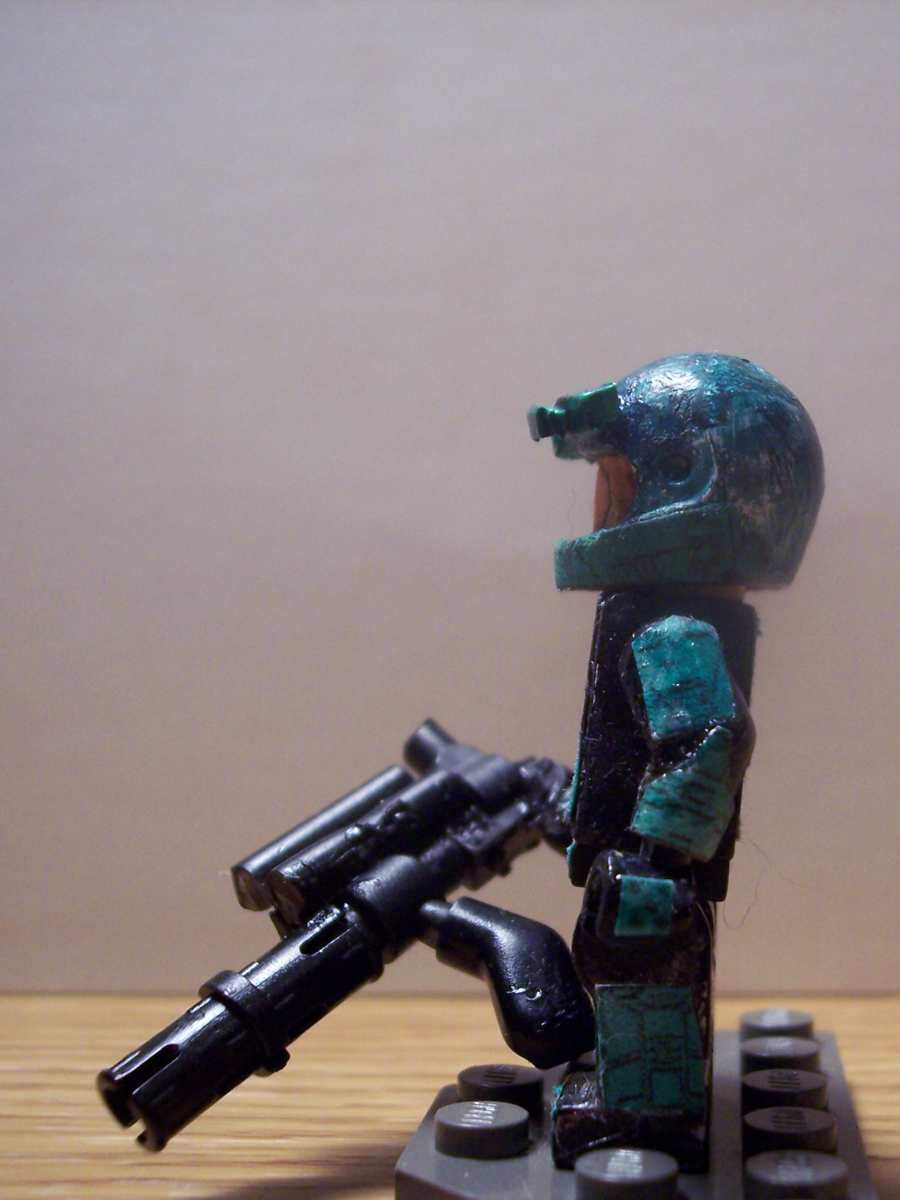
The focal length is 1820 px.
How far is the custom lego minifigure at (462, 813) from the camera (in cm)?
9.9
